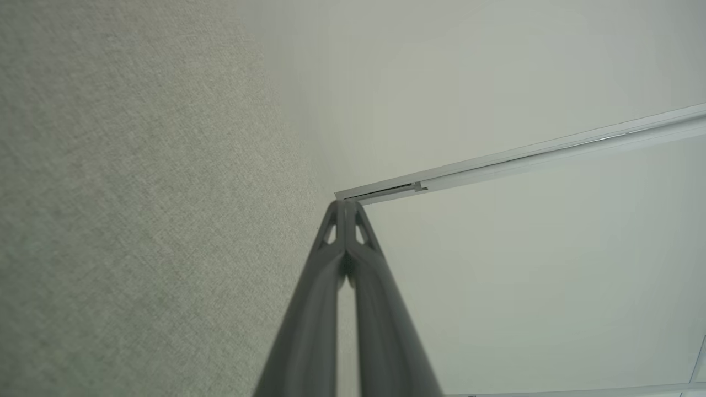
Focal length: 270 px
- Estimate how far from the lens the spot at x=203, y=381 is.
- about 15.5 cm
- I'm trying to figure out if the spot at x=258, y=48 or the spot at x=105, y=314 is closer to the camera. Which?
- the spot at x=105, y=314
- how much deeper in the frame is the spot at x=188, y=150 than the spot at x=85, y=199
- about 6.2 cm
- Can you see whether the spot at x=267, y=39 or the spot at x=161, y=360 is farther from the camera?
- the spot at x=267, y=39
